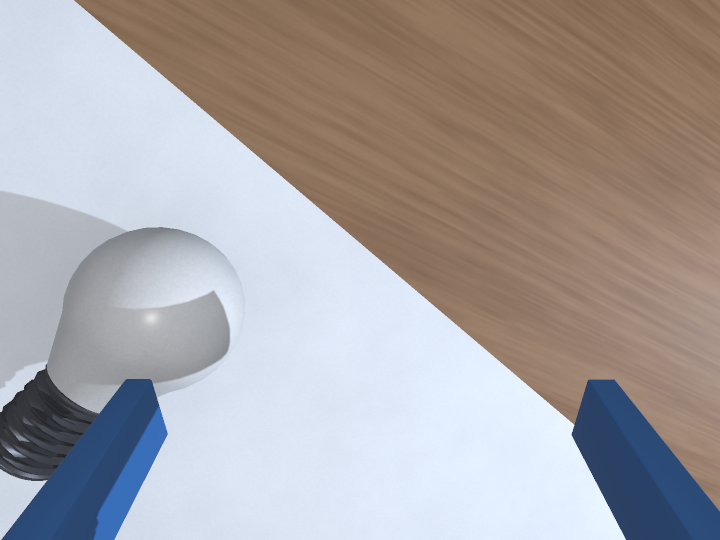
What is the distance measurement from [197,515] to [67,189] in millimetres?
131

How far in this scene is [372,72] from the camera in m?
0.172

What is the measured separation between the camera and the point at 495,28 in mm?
182

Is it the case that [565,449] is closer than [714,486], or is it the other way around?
[565,449]

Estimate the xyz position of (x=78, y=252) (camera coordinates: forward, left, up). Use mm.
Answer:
(152, 98, 6)

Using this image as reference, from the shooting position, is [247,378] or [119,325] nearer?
[119,325]

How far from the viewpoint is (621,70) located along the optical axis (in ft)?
0.653

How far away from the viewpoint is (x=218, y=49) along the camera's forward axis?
157 millimetres

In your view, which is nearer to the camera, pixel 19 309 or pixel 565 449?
pixel 19 309

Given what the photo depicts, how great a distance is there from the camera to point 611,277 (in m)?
0.209

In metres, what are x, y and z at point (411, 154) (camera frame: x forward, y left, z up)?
(0.179, -0.021, 0.047)

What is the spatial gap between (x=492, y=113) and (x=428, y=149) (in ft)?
0.109

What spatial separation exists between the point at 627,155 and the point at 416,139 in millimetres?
105

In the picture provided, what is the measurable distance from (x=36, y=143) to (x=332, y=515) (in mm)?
179

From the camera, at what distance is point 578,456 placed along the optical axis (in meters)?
0.214

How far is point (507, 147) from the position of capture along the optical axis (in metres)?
0.189

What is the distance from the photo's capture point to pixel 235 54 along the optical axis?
159 millimetres
